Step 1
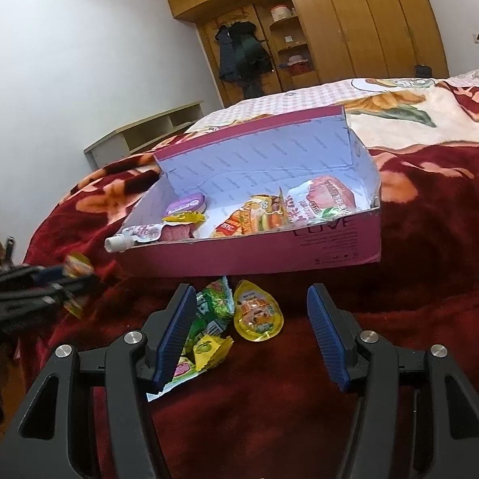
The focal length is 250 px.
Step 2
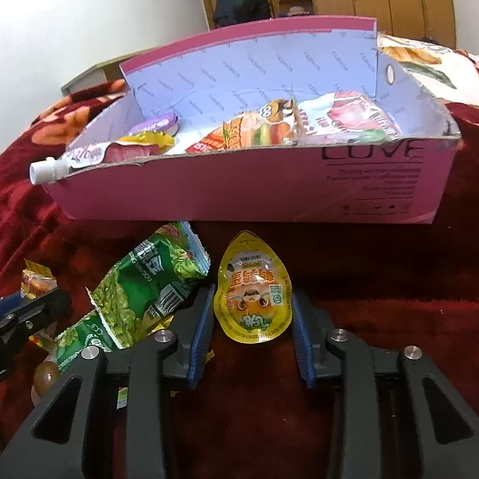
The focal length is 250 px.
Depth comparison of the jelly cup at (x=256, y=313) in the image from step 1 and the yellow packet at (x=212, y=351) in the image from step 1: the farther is the jelly cup.
